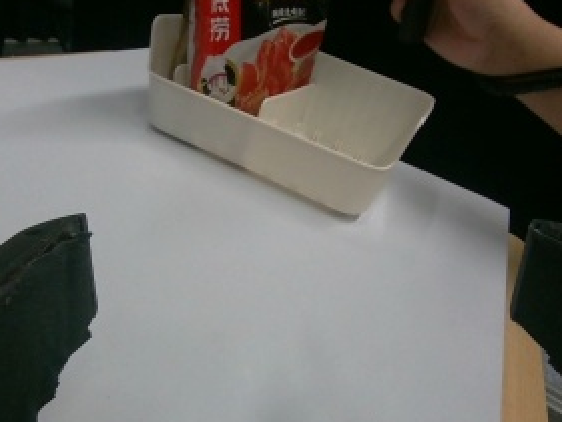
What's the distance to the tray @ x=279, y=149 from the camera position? approximately 34 cm
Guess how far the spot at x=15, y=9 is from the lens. approximately 208 cm
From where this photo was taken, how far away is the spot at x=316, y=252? approximately 30 cm
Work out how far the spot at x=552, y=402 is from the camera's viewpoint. approximately 118 cm
